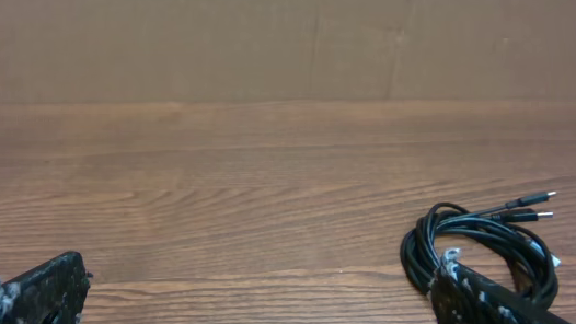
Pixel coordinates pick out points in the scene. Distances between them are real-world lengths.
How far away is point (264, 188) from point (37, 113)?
1.309 ft

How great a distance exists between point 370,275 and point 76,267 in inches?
10.46

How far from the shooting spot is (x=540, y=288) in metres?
0.289

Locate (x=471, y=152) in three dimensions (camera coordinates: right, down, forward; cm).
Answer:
(25.3, -1.3, 50.7)

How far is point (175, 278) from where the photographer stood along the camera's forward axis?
0.293 m

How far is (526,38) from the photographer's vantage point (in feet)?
2.123

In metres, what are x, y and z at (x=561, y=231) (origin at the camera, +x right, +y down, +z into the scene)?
(0.277, 0.070, 0.379)

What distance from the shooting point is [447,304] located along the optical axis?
0.307 ft

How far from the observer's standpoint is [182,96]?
0.597 meters

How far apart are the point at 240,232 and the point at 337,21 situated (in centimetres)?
39.9

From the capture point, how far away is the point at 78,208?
354 mm

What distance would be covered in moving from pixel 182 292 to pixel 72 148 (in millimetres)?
290

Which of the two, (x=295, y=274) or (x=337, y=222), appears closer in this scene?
(x=295, y=274)

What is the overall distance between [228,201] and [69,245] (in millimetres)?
154

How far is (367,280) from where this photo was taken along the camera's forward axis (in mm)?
308

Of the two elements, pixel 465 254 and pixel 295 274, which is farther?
pixel 465 254

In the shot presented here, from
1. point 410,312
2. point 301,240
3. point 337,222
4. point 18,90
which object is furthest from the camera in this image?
point 18,90

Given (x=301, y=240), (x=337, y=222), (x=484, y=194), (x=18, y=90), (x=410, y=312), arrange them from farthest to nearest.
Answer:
1. (x=18, y=90)
2. (x=484, y=194)
3. (x=337, y=222)
4. (x=301, y=240)
5. (x=410, y=312)

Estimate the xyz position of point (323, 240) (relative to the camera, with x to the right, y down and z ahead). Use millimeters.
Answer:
(33, 74, 343)

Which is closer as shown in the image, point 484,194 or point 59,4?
point 484,194

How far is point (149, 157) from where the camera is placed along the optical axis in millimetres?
446

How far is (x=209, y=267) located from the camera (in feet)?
1.003

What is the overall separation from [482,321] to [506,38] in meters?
0.705
